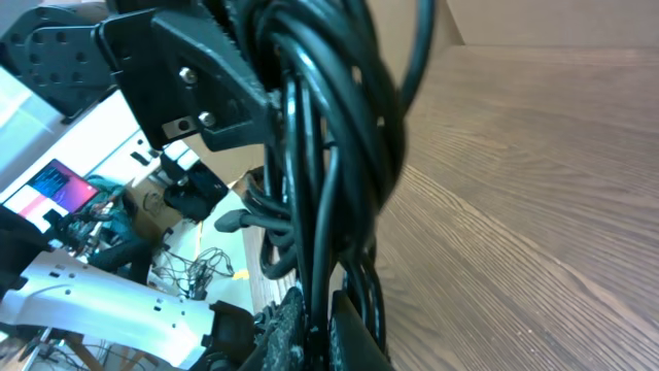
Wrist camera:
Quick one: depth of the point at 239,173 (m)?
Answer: 0.943 m.
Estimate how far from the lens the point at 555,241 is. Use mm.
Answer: 402 mm.
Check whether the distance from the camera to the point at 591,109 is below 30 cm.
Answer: No.
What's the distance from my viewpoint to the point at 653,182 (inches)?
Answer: 15.1 in.
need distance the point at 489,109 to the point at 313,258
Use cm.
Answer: 67.3 cm.
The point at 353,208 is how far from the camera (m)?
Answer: 0.084 m.
